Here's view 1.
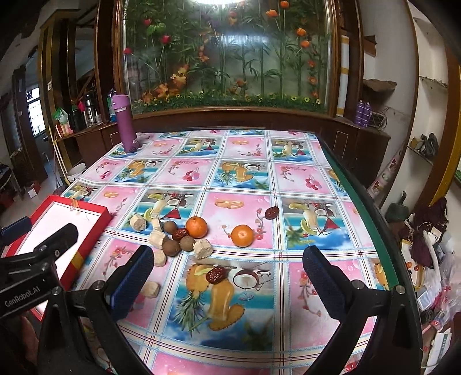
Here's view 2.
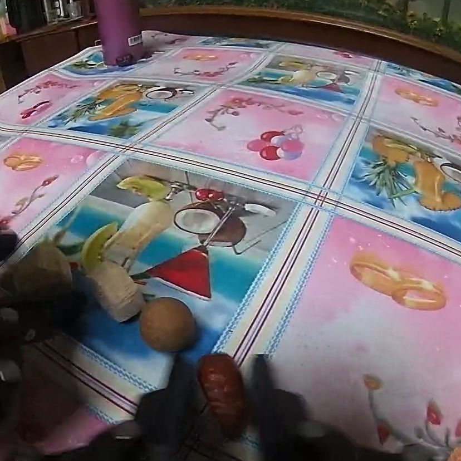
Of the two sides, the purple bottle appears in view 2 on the left.
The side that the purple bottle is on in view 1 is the left.
